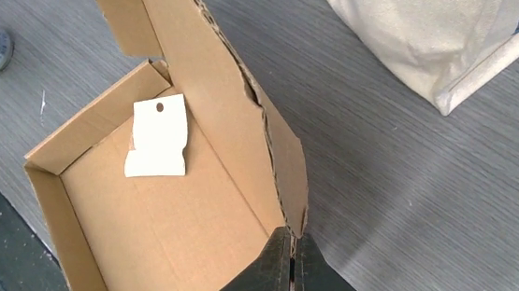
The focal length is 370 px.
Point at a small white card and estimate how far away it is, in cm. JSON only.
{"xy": [160, 126], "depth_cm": 29.7}
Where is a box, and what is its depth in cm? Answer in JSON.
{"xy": [143, 236], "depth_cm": 28.8}
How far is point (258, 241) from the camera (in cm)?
26.7
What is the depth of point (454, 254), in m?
0.233
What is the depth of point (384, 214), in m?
0.248
